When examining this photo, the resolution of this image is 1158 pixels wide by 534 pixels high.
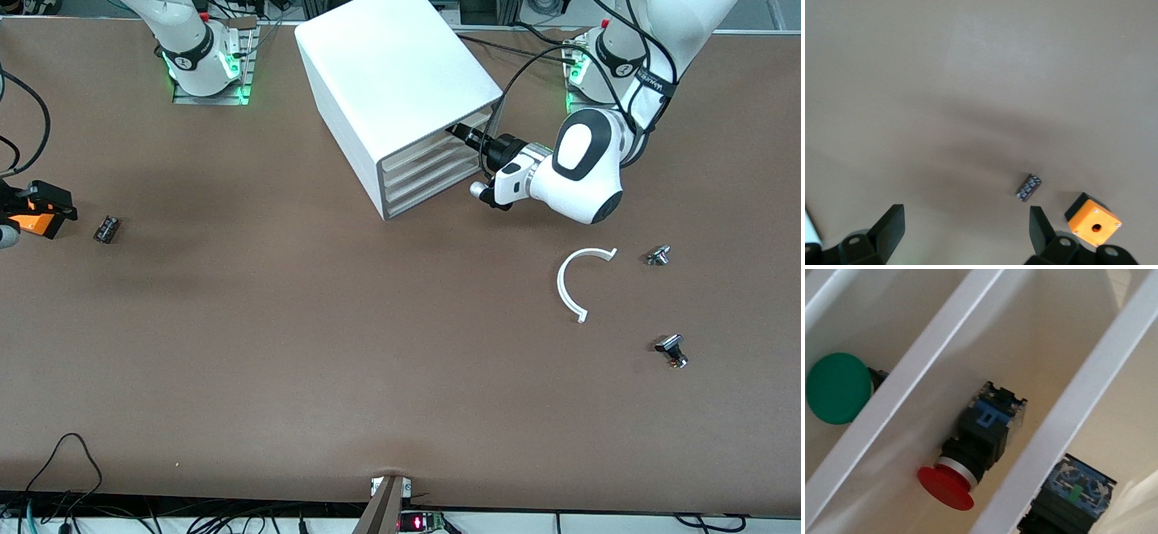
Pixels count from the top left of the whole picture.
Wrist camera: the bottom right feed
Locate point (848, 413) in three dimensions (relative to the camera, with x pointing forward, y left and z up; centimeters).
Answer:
(21.6, 7.5, -0.7)

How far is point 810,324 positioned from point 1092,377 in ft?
0.458

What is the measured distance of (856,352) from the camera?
0.230m

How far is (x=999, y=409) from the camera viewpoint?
23.5 cm

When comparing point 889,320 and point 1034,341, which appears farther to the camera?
point 1034,341

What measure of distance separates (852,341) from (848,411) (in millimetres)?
41

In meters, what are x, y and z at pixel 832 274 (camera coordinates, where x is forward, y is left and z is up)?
(0.195, 0.074, 0.063)

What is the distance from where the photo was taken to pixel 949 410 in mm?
217

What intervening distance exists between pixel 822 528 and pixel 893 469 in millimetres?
48

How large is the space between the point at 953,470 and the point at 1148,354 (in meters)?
0.128

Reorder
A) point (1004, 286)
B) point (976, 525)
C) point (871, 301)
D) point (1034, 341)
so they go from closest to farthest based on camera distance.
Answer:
1. point (976, 525)
2. point (1004, 286)
3. point (871, 301)
4. point (1034, 341)

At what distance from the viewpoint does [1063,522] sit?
8.05 inches

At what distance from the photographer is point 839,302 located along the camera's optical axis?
0.206 m

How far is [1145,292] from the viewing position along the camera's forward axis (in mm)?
174

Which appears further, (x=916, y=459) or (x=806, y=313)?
(x=916, y=459)

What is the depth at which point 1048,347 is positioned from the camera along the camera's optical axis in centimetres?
27.5

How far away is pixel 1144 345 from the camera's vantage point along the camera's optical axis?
22.2 centimetres
